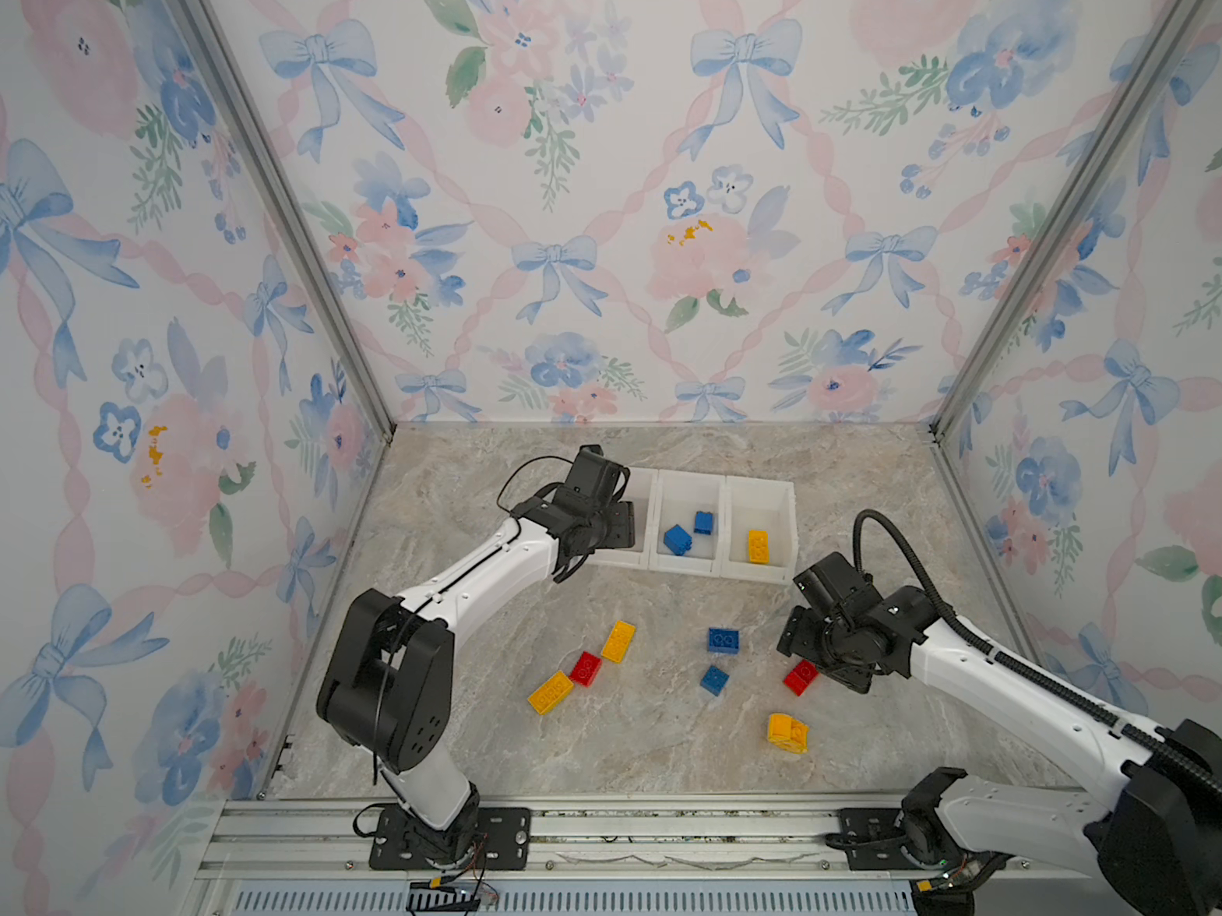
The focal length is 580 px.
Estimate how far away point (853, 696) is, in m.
0.881
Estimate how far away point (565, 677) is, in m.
0.873
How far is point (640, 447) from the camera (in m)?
1.200
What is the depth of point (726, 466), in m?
1.170
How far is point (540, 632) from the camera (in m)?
0.943
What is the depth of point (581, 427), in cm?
124.9
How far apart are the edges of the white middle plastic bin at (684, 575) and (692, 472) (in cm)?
18.7
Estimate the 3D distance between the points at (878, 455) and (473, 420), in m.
0.857
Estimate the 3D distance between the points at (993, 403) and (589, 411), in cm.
79.5
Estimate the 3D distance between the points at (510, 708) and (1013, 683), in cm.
64.8
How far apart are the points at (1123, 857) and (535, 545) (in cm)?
53.6
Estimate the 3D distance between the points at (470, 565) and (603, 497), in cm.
21.9
